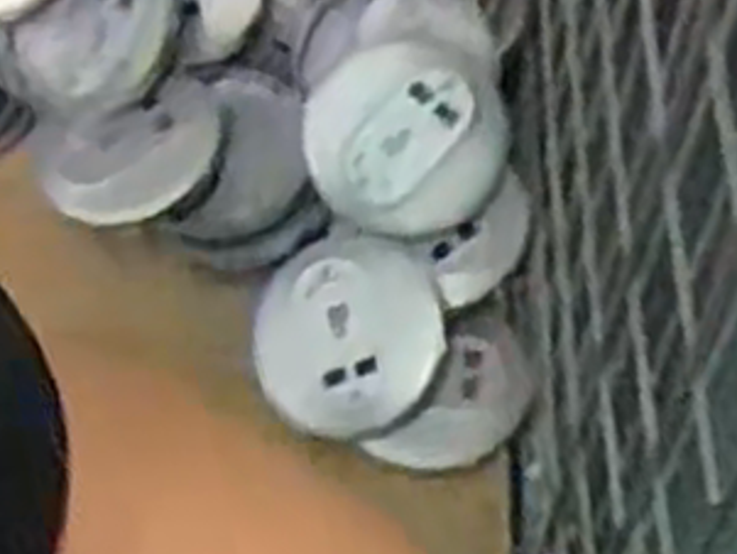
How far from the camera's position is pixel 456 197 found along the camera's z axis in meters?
1.14

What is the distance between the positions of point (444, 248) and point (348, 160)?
0.08 meters

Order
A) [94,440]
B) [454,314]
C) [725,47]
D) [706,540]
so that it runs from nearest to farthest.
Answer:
[94,440]
[725,47]
[706,540]
[454,314]

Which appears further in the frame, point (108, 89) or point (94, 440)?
point (108, 89)

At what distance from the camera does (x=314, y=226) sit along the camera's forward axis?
3.813ft

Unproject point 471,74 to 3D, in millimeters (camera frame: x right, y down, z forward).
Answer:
(65, -129, 1129)

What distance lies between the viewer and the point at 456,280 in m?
1.16

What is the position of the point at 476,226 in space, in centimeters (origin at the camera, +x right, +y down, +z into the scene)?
(6.9, -3.3, 114.7)

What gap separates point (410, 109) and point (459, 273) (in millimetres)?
113

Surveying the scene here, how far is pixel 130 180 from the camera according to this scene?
1.15 metres

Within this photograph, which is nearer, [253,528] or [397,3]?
[253,528]

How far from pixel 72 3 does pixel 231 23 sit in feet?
0.35

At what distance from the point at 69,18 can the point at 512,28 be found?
0.990ft

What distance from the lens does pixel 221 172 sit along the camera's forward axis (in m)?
1.16

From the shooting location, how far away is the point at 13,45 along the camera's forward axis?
3.800 feet

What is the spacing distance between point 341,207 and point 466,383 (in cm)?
14.1

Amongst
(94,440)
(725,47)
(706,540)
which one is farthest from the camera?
(706,540)

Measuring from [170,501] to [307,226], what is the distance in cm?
80.6

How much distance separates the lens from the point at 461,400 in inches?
44.53

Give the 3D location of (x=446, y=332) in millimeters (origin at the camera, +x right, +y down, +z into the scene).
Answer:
(49, 34, 1129)

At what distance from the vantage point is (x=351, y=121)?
1143 millimetres

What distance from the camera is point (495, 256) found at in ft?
3.82

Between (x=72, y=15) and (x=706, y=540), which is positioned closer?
(x=706, y=540)
